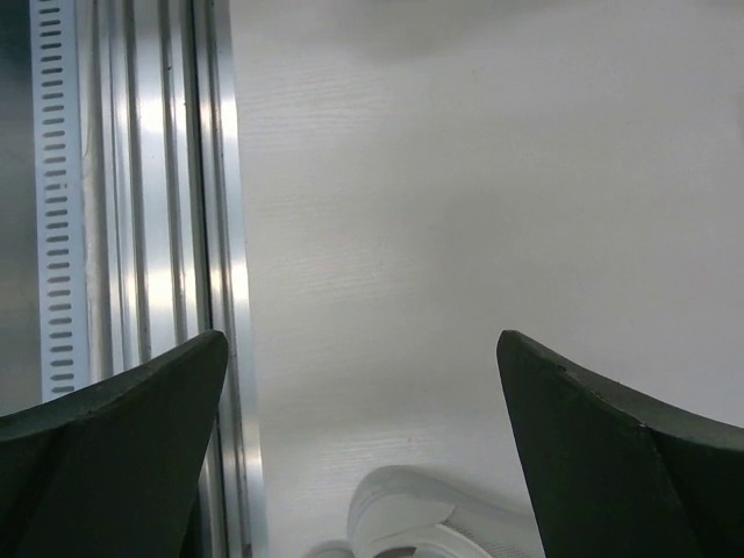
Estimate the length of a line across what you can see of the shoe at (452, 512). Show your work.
Physical size ≈ 12.3 cm
Opposite edges: (350, 512), (515, 512)
Size in pixels = 515 − 350 = 165 px
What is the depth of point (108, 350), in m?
0.354
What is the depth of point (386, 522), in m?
0.283
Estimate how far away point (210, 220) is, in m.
0.365
